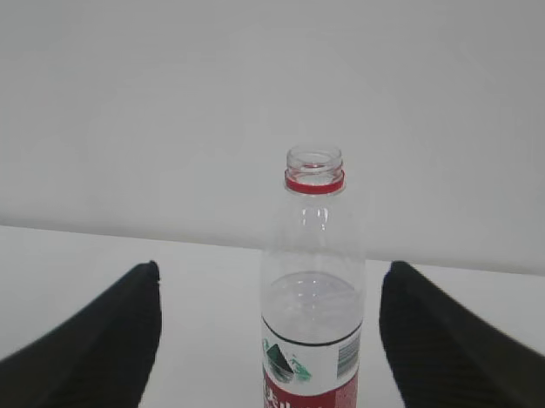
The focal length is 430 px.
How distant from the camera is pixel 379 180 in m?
0.49

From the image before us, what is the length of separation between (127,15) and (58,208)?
0.29m

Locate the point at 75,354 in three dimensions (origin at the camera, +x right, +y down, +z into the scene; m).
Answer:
(-0.034, 0.026, 0.075)

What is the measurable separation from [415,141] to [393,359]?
0.39 metres

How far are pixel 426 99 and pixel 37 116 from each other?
462 millimetres

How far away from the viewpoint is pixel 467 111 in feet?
1.43

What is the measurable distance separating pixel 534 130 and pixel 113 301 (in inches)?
18.25

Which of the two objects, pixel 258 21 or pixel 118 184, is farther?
pixel 118 184

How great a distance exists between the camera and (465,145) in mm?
455

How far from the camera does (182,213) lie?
568 millimetres

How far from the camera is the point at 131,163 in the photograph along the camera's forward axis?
54.4 centimetres

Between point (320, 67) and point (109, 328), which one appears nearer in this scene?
point (109, 328)

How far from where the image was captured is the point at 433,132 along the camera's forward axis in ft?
1.49

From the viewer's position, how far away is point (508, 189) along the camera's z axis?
0.47 m

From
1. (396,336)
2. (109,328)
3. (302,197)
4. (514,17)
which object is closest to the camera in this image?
(109,328)

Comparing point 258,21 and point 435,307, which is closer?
point 435,307

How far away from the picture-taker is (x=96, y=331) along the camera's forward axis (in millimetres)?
82

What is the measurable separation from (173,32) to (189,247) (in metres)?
0.26

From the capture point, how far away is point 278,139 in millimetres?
490

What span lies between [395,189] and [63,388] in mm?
461

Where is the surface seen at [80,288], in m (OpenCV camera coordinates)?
(-0.216, 0.095, 0.487)

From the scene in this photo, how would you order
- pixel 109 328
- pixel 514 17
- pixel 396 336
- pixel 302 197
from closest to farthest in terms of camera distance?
pixel 109 328 → pixel 396 336 → pixel 302 197 → pixel 514 17

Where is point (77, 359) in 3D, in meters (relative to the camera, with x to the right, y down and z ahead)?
(-0.033, 0.026, 0.073)
